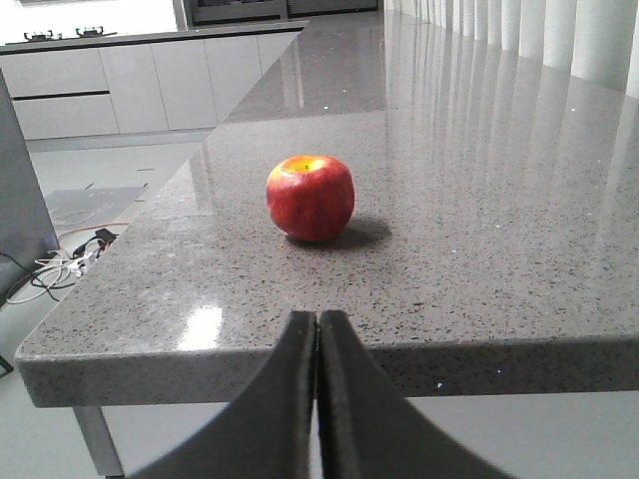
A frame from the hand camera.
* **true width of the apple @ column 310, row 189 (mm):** 69
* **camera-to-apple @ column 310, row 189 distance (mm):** 372
